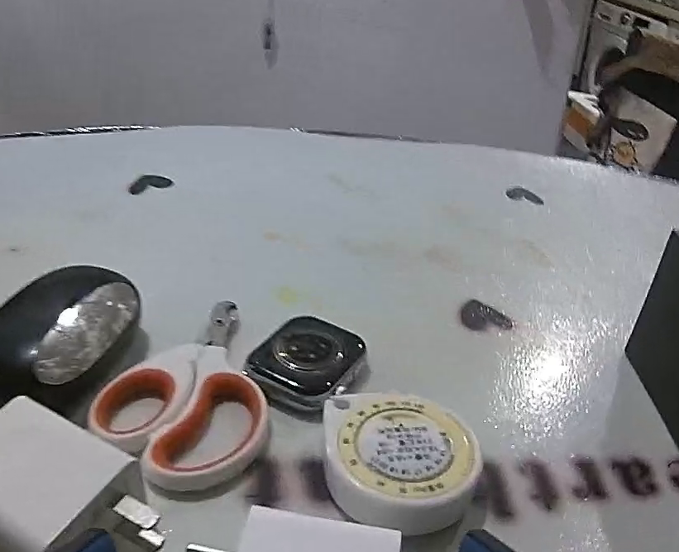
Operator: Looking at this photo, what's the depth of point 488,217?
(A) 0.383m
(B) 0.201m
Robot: (A) 0.383m
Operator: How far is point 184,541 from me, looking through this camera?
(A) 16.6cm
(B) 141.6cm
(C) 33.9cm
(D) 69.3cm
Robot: (A) 16.6cm
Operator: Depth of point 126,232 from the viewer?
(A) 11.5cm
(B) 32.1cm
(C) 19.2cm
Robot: (B) 32.1cm
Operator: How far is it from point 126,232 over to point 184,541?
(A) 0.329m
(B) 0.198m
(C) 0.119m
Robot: (B) 0.198m
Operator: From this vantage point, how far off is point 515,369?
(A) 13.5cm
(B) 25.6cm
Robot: (B) 25.6cm
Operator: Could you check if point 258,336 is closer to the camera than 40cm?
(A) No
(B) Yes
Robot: (B) Yes
